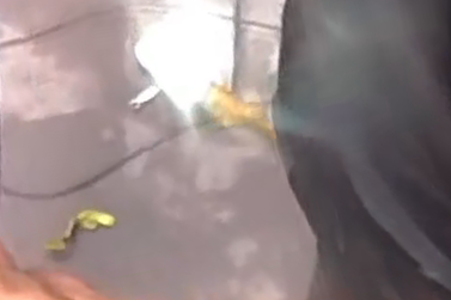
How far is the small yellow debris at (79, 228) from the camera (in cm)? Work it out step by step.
Edges: (47, 251), (113, 215)
True span ~ 12.4 cm
Span in pixels = sqrt((113 - 47)**2 + (251 - 215)**2) = 75 px
Focal length ~ 890 px
Depth = focal length * true span / span in pixels = 890 * 12.4 / 75 = 147.1 cm
